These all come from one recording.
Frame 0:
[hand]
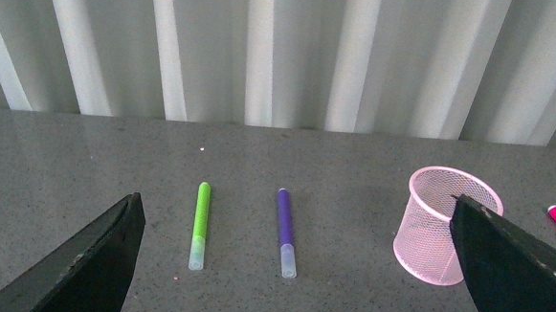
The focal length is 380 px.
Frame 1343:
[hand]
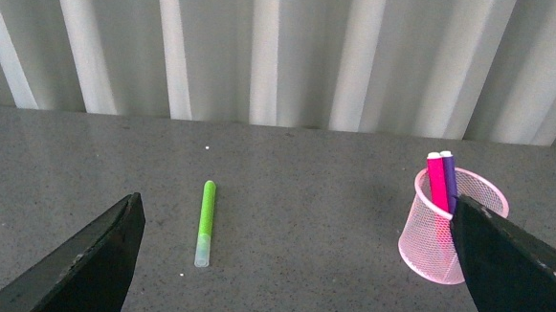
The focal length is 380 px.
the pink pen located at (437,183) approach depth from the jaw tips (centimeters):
22.6
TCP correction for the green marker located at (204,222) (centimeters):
left 7.4, down 25.7
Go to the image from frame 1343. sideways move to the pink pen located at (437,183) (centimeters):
right 17.1
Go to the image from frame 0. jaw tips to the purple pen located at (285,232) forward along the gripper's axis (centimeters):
25.4
